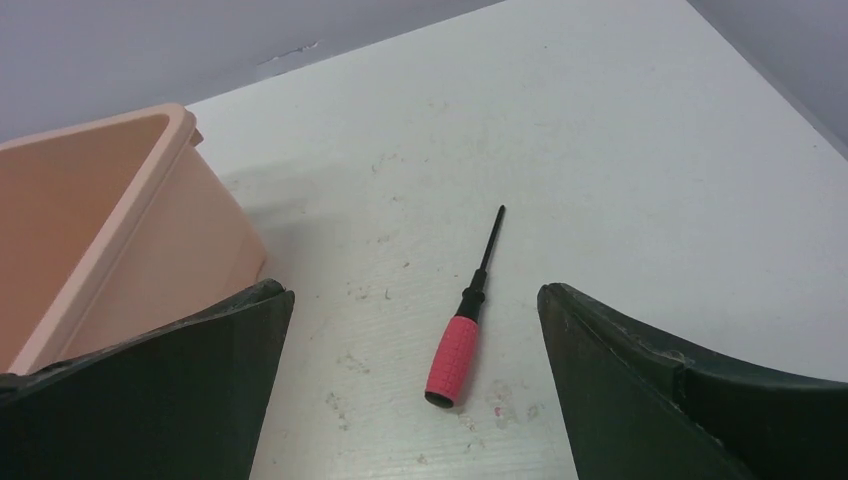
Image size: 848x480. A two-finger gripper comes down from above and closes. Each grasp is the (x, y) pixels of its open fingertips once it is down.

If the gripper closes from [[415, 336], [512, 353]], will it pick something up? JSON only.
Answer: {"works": true}

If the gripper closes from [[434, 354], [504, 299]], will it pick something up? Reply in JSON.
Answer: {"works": false, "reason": "slips"}

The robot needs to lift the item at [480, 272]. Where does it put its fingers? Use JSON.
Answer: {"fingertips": [[439, 320], [497, 332]]}

